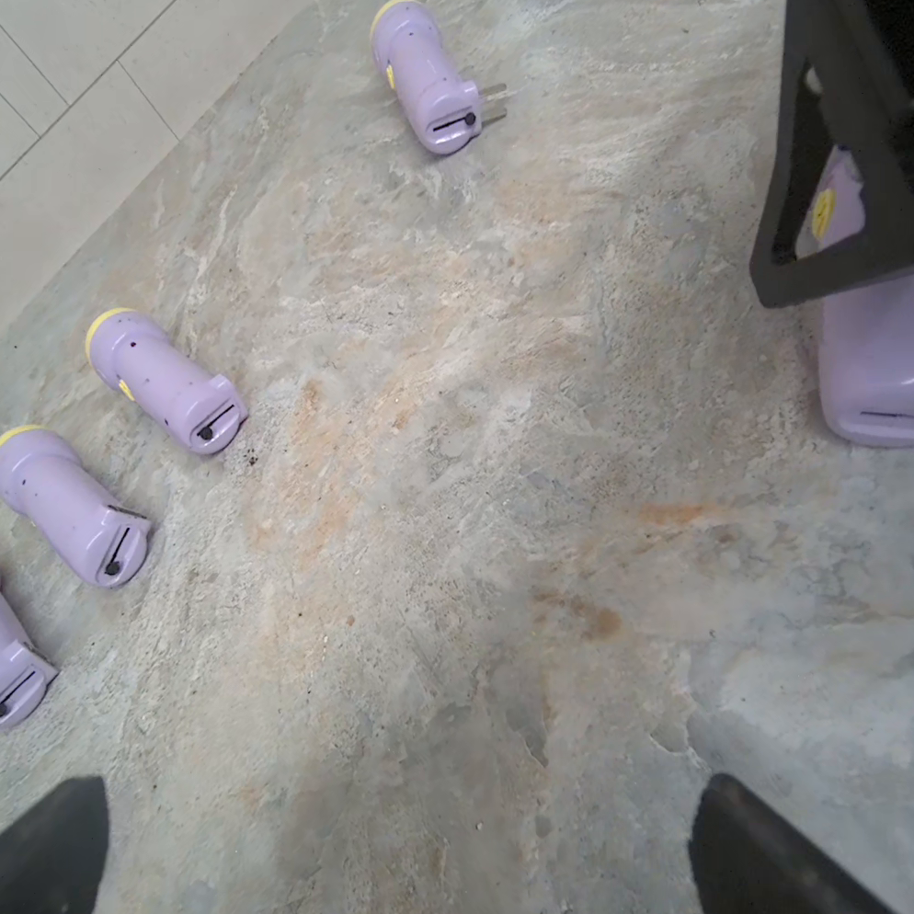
What depth does the camera see the purple flashlight at pixel (177, 391) at?
A: 19 cm B: 31 cm
B
What depth does the camera see the smooth lilac plastic flashlight at pixel (97, 532) at?
A: 57 cm B: 29 cm
B
Set the gripper width for the purple flashlight at pixel (177, 391): how wide is it?
A: 2 cm B: 9 cm C: 3 cm D: 5 cm
C
